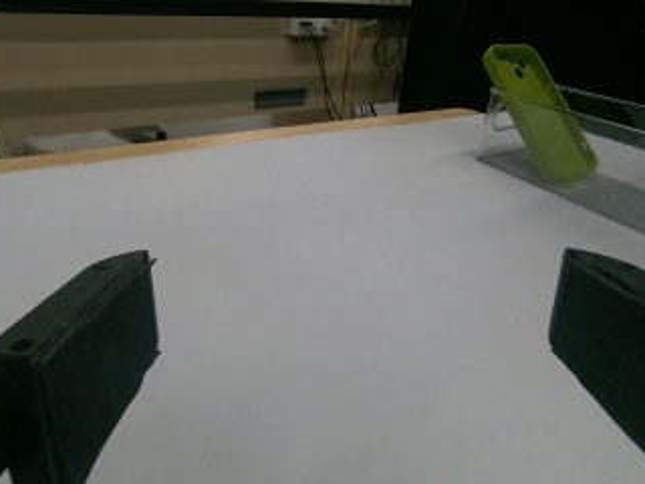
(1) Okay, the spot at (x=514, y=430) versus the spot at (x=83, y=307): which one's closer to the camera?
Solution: Between the spot at (x=514, y=430) and the spot at (x=83, y=307), the lens is nearest to the spot at (x=83, y=307).
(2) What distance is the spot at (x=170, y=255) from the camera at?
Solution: The spot at (x=170, y=255) has a depth from the camera of 27.5 cm.
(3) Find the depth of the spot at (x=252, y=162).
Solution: The camera is separated from the spot at (x=252, y=162) by 41.9 cm.
